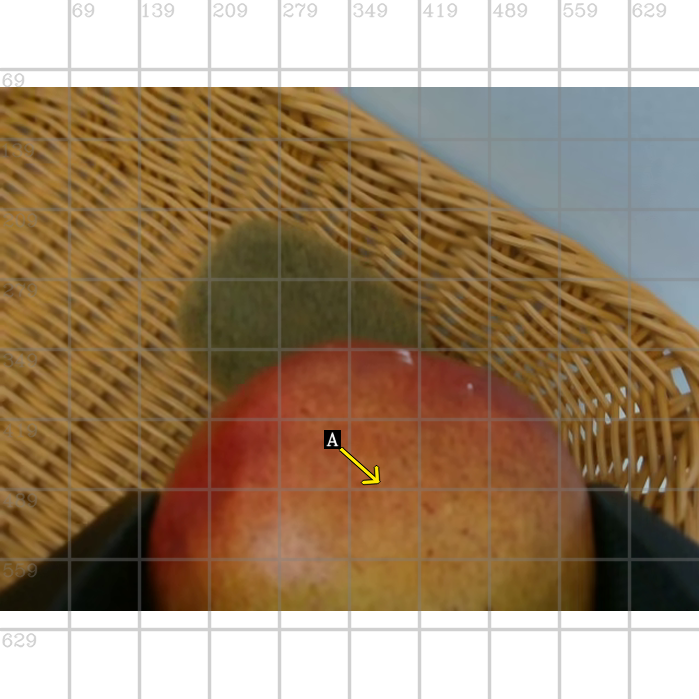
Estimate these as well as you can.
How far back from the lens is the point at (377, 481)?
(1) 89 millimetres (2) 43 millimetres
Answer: 1
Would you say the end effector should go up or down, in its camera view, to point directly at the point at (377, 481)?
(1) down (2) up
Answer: 2
